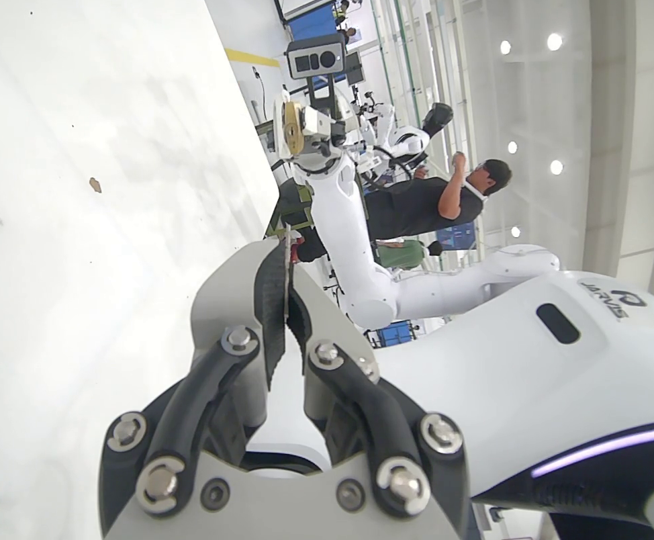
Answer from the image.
dist the surface at (3, 529) to the lock at pixel (291, 129)? Roughly is fine.
Answer: My estimate is 338 mm.
At what distance from the camera does the surface at (637, 162) appear? Roughly is fine.
Answer: Approximately 3996 mm.
When you look at this picture and think about how far things are from the camera, which would you say is nearer, the lock at pixel (291, 129) or the surface at (599, 182)?
Answer: Should be the lock at pixel (291, 129).
depth of the surface at (52, 246)
Roughly is fine.
Answer: I'd estimate 207 mm.
How far apart are the surface at (38, 356) and the surface at (376, 18) in real space, point to point? Roughly is fine.
Answer: Approximately 6361 mm.
Distance of the surface at (599, 182) relative to the surface at (637, 162)? Roughly is fine.
Answer: approx 524 mm
